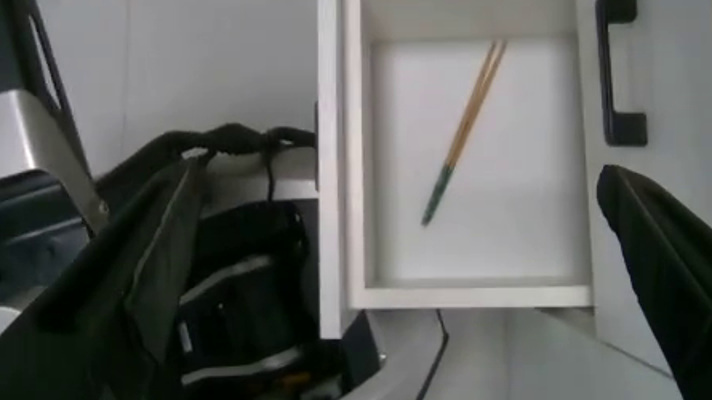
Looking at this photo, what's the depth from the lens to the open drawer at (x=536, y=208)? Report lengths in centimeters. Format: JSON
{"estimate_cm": 60.9}
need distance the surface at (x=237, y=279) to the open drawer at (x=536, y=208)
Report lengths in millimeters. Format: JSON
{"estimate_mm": 489}
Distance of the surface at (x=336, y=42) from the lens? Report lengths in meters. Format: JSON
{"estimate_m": 0.486}
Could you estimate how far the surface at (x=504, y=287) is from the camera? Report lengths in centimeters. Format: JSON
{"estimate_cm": 49.8}
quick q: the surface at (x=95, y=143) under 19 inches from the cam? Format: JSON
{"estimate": false}
